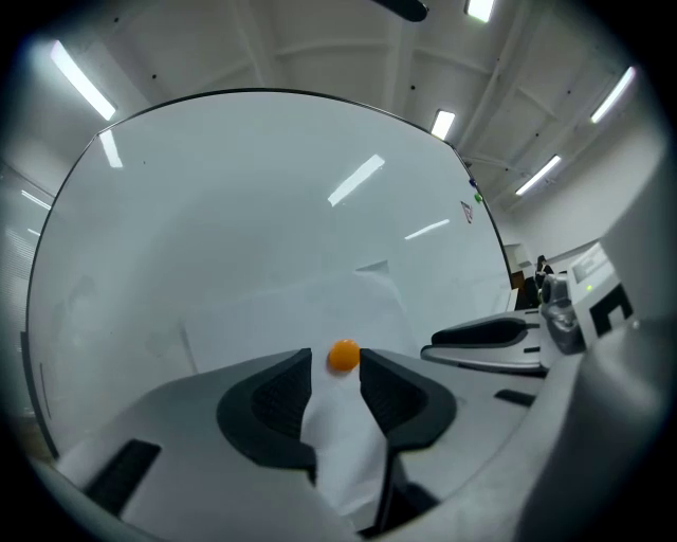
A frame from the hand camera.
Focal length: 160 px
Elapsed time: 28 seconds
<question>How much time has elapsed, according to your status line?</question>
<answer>28 seconds have elapsed.</answer>
<question>Can you tell how far the point at pixel column 344, row 357 is from the camera? (Unit: centimetres) A rough figure will do.</question>
<answer>roughly 14 cm</answer>
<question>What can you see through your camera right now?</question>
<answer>I see a small orange ball between two black gripper fingertips, with a large glossy white board behind it and bright ceiling lights overhead.</answer>
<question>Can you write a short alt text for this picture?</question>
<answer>Fisheye view of a robot gripper near a small orange ball in front of a white board.</answer>
<question>Checking: how far is the spot at column 343, row 326 from my camera right now? (Unit: centimetres) A rough figure will do.</question>
<answer>roughly 15 cm</answer>
